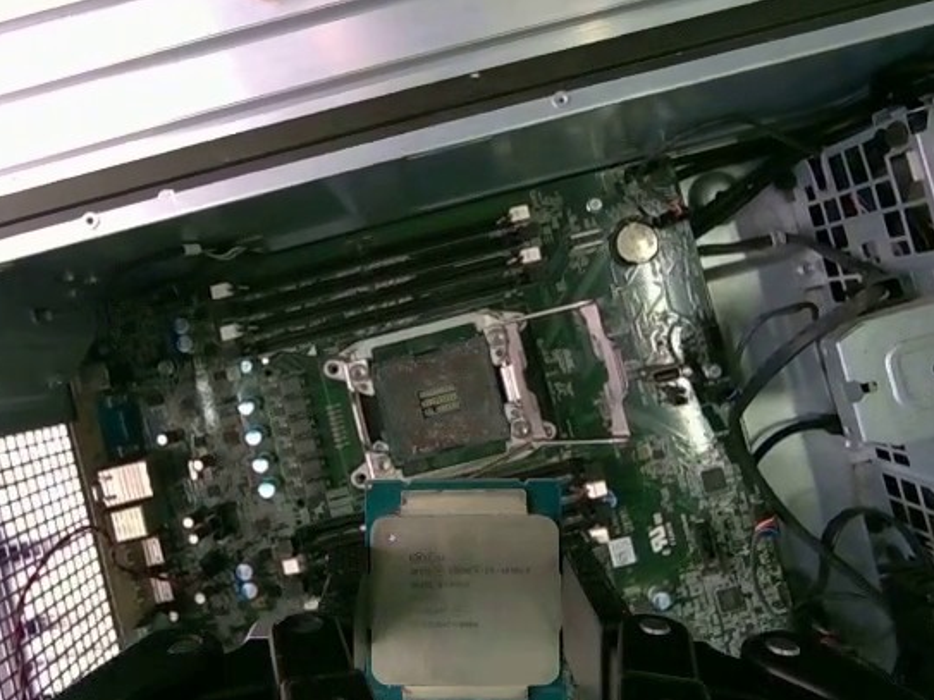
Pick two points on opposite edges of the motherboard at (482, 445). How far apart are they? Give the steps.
Physical size ~ 29.7 cm
Edge pixels: (105, 516), (720, 401)
Size in pixels = sqrt((720 - 105)**2 + (516 - 401)**2) = 626 px
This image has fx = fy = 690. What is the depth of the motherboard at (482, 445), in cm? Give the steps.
Depth = focal length * physical size / size in pixels = 690 * 29.7 / 626 = 32.7 cm
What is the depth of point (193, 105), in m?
0.366
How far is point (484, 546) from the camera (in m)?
0.152
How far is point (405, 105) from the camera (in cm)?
19.2
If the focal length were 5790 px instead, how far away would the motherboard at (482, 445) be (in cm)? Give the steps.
Depth = focal length * physical size / size in pixels = 5790 * 29.7 / 626 = 274.7 cm
